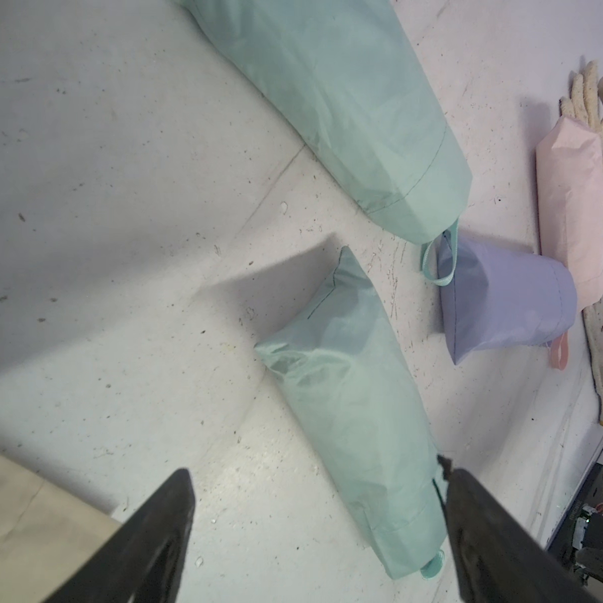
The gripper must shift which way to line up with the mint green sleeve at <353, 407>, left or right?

Going by the photo, right.

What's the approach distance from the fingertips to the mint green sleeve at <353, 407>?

Around 0.061 meters forward.

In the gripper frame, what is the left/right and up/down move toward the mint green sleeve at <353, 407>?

It's 0.012 meters right and 0.030 meters down in the gripper's frame.

